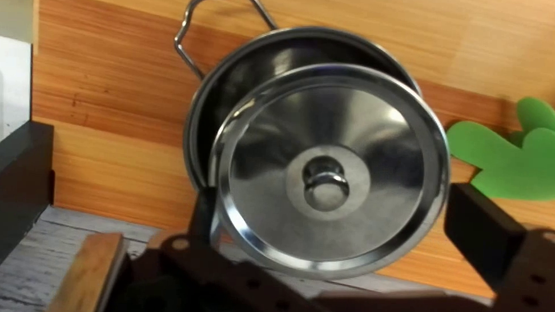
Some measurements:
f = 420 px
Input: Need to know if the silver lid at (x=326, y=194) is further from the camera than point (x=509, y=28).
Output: No
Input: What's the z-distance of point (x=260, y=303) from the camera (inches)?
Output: About 3 inches
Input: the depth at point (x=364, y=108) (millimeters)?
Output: About 151 millimeters
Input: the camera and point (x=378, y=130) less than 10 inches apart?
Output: Yes
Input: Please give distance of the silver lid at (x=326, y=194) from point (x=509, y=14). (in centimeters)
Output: About 11 centimeters
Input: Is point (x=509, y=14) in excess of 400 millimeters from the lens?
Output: No
